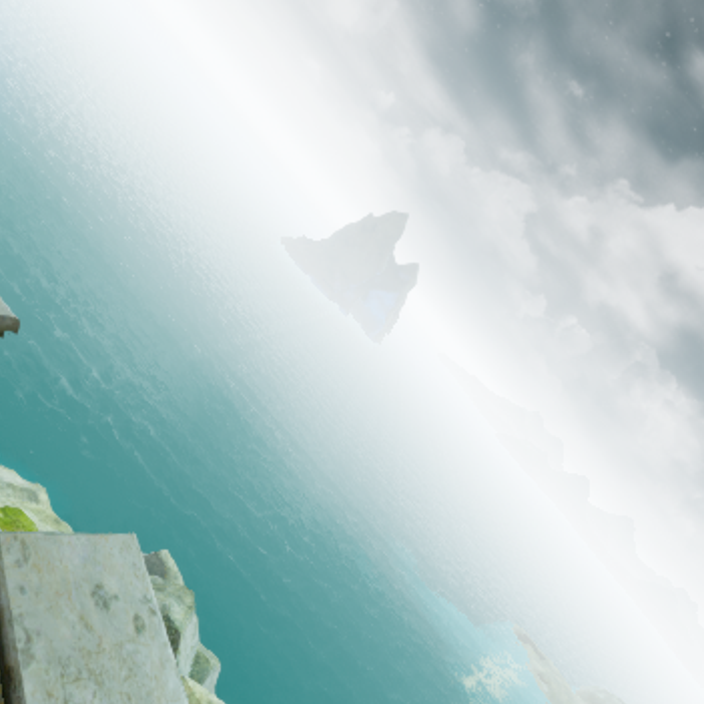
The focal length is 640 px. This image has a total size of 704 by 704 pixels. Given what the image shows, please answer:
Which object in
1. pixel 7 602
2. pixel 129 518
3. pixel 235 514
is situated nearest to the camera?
pixel 7 602

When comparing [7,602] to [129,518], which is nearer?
[7,602]

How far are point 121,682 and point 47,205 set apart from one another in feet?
273

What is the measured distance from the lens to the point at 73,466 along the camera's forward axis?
4264 cm

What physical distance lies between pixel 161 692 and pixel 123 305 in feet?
274

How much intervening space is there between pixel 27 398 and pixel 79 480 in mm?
9271

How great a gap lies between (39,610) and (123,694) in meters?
0.44

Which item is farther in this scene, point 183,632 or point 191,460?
point 191,460

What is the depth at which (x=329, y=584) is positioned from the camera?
66.1 meters

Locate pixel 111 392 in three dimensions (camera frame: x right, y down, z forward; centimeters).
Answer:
(-2588, 476, 6848)

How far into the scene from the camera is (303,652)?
58.3 metres

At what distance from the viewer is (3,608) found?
2104 mm

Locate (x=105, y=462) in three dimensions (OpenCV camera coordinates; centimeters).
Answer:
(-1844, 846, 4668)

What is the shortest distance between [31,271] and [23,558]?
7309 cm

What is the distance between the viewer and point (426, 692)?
63.1 meters

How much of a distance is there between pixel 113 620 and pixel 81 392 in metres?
60.7

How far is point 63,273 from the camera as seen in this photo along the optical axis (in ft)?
246

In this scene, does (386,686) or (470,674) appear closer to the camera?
(386,686)

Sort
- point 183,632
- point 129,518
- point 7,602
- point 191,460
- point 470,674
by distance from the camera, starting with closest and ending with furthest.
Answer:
point 7,602 < point 183,632 < point 129,518 < point 191,460 < point 470,674

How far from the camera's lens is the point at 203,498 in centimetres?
5623

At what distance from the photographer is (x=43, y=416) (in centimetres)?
4608

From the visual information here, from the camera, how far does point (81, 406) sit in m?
50.5

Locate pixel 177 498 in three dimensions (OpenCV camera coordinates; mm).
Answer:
(-14562, 12407, 51671)
